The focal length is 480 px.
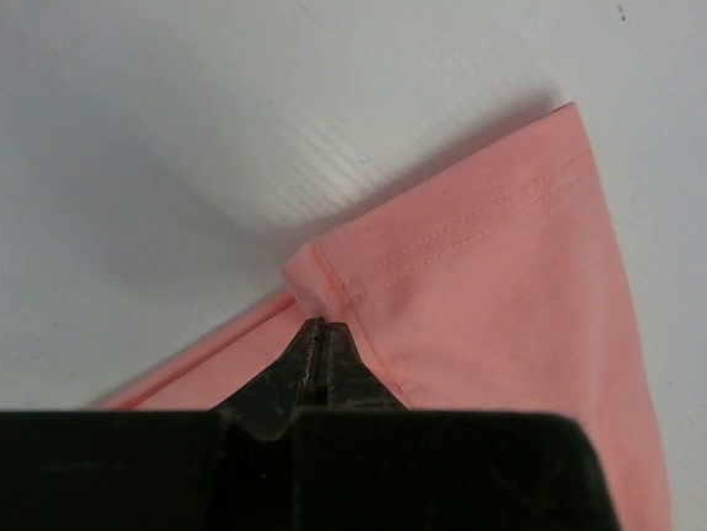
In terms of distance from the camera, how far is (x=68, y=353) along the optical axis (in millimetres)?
162

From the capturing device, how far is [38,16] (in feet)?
0.445

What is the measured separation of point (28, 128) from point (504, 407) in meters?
0.199

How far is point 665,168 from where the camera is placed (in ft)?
0.648

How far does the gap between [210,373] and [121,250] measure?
2.07 inches

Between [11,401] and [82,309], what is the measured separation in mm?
42

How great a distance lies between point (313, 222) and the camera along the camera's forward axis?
0.170m

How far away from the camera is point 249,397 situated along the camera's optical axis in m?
0.085

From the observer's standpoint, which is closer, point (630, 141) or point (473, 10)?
point (473, 10)

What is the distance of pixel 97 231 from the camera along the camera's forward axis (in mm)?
154

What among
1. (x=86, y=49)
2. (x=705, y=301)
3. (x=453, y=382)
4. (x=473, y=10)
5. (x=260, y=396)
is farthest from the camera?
(x=705, y=301)

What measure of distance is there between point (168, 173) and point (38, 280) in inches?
2.17

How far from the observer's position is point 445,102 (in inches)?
6.66

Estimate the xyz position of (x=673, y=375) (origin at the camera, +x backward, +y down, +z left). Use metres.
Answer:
(-0.230, 0.053, -0.153)

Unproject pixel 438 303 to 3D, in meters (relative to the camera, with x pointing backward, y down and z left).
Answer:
(-0.176, 0.014, -0.031)

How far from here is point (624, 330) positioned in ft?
0.691

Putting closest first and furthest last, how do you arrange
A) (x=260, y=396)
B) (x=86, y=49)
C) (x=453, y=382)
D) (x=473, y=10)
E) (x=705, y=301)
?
(x=260, y=396), (x=86, y=49), (x=473, y=10), (x=453, y=382), (x=705, y=301)

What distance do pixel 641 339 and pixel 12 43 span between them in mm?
262

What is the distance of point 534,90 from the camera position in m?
0.176

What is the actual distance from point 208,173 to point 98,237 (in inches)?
1.63

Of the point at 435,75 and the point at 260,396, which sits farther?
the point at 435,75

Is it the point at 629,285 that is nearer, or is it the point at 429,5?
the point at 429,5

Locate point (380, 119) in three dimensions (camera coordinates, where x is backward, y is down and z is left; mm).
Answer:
(-166, -50, -9)
